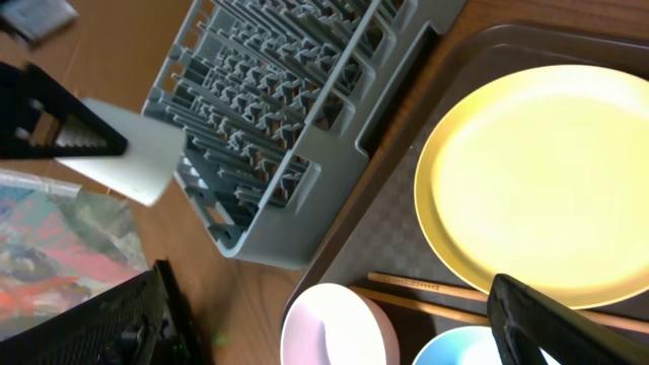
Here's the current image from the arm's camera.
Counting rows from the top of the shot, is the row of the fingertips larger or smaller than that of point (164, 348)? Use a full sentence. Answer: The row number is smaller for the fingertips.
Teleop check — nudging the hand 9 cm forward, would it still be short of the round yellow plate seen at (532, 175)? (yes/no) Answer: Yes.
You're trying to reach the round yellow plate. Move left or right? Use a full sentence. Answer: To grasp the round yellow plate, the jaws have to slide right.
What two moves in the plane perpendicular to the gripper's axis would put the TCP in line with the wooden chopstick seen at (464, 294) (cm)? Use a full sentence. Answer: The gripper should go 11.8 cm to the right and 12.7 cm down.
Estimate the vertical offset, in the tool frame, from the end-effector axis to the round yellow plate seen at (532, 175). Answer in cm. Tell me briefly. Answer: Move 3.4 cm down.
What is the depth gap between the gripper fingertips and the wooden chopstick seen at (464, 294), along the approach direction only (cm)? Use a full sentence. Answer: Ignoring sideways offset, the wooden chopstick seen at (464, 294) is ahead of the fingertips along the approach axis by 13.6 cm.
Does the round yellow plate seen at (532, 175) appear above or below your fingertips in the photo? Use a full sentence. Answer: In the photo, the round yellow plate seen at (532, 175) is above the fingertips.
